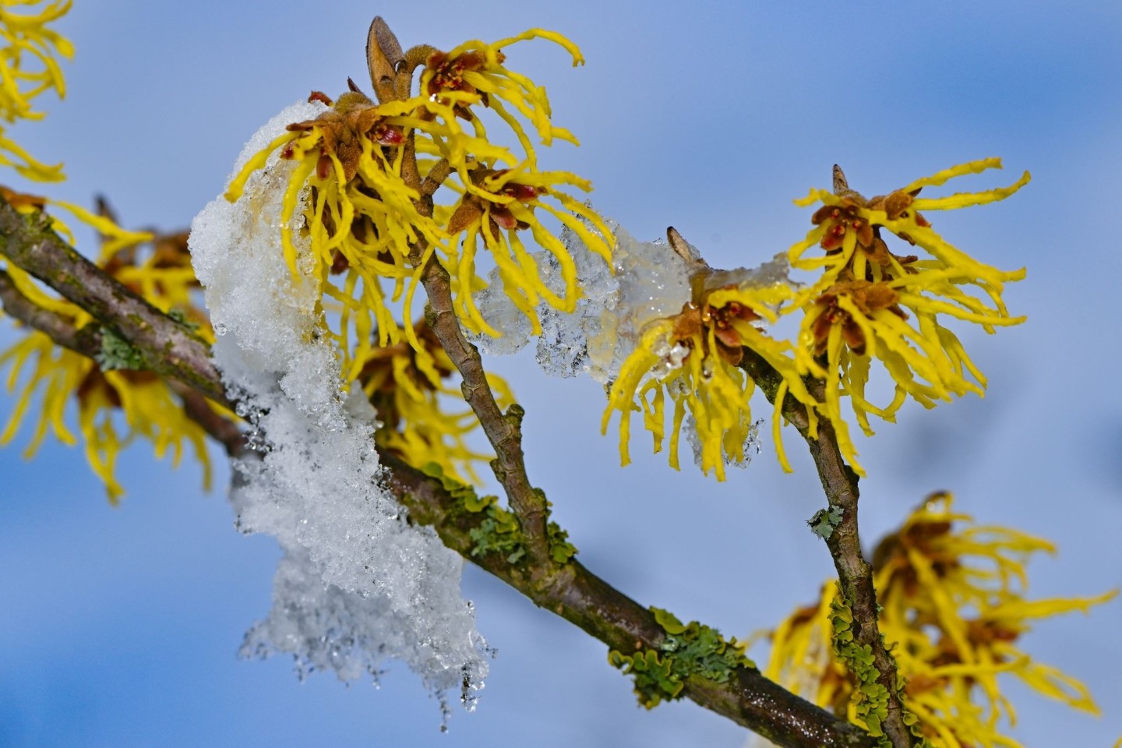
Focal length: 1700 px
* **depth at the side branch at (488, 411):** 20.4 cm
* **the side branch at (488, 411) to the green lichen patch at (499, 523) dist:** 2.5 cm
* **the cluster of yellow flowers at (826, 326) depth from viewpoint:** 19.5 cm
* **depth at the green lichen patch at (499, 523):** 22.4 cm
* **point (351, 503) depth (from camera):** 22.0 cm
